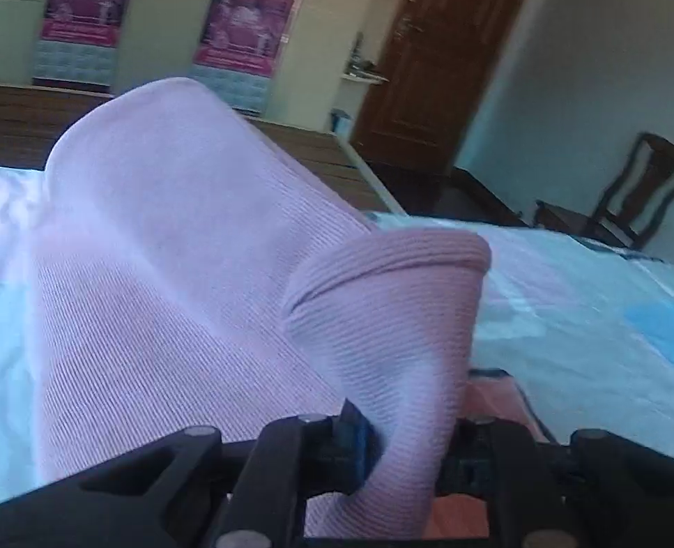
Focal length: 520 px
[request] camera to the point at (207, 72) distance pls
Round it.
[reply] Approx. 2.2 m.
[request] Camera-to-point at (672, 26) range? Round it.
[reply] Approx. 2.0 m.
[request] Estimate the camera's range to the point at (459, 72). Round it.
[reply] Approx. 3.1 m.
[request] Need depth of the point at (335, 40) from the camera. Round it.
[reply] Approx. 2.3 m.
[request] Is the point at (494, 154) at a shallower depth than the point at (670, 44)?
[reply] No.
